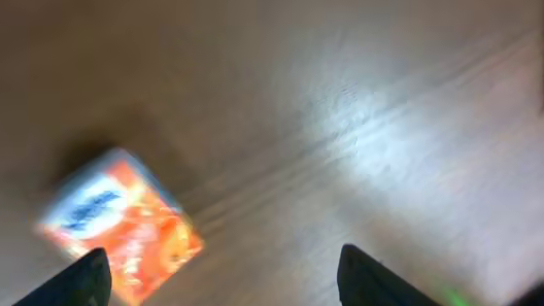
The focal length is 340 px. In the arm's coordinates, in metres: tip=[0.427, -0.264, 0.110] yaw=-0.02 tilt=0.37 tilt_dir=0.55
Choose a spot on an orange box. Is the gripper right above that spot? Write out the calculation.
Orange box: at (121, 230)
Spot straight below the gripper: (165, 154)
Error right in the picture ≈ -0.029 m
Error up in the picture ≈ -0.032 m
Picture right, in the arm's axes = (cos(yaw), sin(yaw)) = (cos(-0.02), sin(-0.02)) = (1.000, -0.020)
Picture up, in the arm's axes = (-sin(yaw), cos(yaw)) = (0.020, 1.000)
Move = error right * picture right + error up * picture up = -0.029 * (1.000, -0.020) + (-0.032) * (0.020, 1.000) = (-0.030, -0.031) m
Goal = tip + move = (0.427, -0.264) + (-0.030, -0.031) = (0.397, -0.295) m
Length of the move = sqrt((-0.030)^2 + (-0.031)^2) = 0.043 m
Lined up (within 0.02 m)? 0.043 >= 0.02, so no
